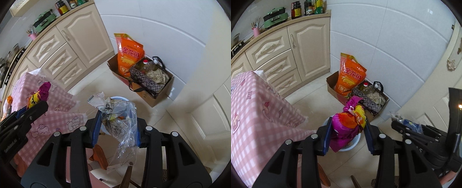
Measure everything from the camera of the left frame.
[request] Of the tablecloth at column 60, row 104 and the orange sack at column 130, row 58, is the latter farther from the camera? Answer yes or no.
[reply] yes
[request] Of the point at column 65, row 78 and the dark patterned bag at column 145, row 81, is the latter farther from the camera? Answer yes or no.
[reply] no
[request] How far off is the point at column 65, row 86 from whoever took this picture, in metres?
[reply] 1.018 metres
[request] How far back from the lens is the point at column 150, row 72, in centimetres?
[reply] 57.7 centimetres
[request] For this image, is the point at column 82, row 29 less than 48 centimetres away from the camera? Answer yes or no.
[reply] no
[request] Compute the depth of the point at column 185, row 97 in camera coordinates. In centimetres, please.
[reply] 37.4 centimetres
